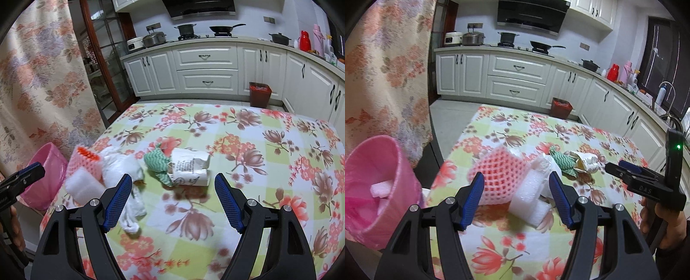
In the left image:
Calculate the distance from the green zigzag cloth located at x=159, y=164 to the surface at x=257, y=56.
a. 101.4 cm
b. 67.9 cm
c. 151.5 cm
c
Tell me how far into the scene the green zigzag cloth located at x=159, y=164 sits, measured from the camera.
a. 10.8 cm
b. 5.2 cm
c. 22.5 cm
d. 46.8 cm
c
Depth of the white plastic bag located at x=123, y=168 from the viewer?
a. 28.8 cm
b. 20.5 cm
b
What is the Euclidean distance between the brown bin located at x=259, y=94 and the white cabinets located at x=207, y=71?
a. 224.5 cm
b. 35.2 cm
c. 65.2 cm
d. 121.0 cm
c
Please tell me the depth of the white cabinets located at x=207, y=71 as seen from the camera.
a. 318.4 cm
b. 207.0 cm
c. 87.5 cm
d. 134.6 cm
d
